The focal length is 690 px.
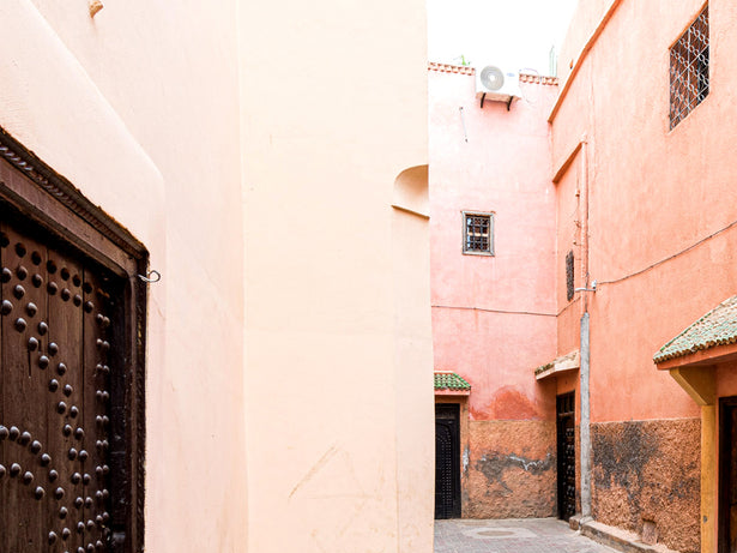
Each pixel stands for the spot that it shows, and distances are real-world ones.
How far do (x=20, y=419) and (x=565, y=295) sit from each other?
43.4ft

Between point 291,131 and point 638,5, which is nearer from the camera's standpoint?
point 291,131

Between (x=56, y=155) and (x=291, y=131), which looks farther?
(x=291, y=131)

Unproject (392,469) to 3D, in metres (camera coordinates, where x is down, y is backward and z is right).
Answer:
(1.33, -4.70, 0.17)

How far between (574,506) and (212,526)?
1079cm

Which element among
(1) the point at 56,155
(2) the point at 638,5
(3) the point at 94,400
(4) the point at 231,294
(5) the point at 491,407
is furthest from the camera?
(5) the point at 491,407

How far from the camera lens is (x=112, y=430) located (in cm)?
247

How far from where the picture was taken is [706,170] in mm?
8056

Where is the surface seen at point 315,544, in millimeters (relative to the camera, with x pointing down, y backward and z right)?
(1773, -4558, -340)

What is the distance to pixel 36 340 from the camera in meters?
2.04

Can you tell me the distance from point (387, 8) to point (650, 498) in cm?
720

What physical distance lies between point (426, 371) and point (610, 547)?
6616 millimetres

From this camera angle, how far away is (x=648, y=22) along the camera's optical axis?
1015cm

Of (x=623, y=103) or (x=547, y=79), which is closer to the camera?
(x=623, y=103)

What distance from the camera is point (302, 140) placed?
4936 mm

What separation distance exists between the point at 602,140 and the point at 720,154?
14.5ft

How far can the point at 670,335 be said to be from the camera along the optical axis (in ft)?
28.8

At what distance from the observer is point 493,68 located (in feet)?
51.5

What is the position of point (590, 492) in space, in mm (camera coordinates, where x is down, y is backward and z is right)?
(3753, -11220, 3843)

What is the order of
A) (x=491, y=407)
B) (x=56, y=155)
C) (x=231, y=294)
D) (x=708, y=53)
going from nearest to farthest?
(x=56, y=155)
(x=231, y=294)
(x=708, y=53)
(x=491, y=407)

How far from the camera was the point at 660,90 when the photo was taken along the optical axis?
31.6 feet

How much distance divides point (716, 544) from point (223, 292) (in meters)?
6.08

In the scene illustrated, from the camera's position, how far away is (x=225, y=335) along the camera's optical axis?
4.06 meters
